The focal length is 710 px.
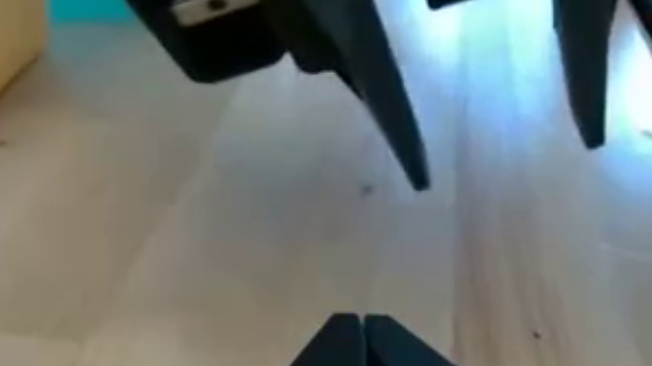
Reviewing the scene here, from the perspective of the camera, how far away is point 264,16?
23.0 centimetres

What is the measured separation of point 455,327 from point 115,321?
0.093m

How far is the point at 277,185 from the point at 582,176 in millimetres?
108

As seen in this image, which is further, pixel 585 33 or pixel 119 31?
pixel 119 31

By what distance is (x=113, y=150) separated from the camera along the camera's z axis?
273 millimetres

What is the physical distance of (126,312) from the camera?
194mm

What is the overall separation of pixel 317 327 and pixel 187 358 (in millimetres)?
35

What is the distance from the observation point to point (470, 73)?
33.5 centimetres

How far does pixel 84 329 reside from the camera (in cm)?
18.8

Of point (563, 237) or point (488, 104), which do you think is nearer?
point (563, 237)

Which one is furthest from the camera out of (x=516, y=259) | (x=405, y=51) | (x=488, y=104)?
(x=405, y=51)

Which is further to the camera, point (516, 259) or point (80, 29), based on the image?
point (80, 29)

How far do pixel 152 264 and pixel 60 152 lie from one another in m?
0.085

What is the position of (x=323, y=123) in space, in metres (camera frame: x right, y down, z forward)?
(-0.002, -0.024, 0.291)

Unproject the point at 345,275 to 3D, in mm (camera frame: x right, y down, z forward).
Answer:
(5, 27, 210)

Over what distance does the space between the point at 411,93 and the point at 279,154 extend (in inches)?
3.05

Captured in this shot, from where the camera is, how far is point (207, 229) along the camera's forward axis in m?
0.229

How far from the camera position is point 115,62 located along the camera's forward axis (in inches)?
13.56

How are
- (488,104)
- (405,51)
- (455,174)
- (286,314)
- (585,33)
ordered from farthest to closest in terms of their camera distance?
(405,51) → (488,104) → (455,174) → (286,314) → (585,33)

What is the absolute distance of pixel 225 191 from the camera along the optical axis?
0.810 ft

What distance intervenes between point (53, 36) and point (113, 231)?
192 mm

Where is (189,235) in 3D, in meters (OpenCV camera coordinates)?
(-0.044, 0.017, 0.225)

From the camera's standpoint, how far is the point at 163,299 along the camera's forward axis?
0.653 ft
